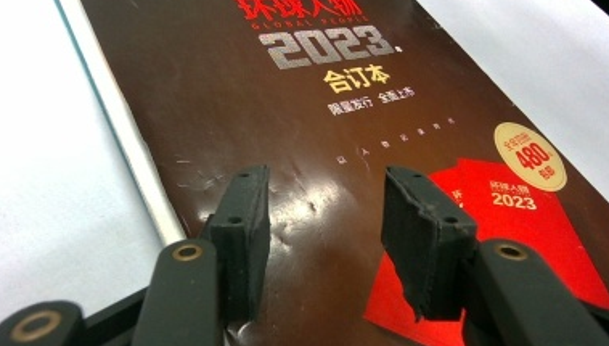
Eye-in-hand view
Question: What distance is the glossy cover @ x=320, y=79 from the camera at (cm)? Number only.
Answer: 16.2

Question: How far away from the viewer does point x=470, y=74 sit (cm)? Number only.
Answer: 21.2

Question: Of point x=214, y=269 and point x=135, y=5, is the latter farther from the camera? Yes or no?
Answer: yes

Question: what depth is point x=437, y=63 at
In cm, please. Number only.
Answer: 20.7

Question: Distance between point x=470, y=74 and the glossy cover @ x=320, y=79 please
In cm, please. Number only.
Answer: 10.7

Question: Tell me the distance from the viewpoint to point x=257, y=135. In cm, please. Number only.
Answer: 13.2

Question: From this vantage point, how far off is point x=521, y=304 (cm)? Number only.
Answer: 5.2

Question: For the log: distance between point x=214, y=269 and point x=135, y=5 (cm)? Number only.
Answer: 13.2

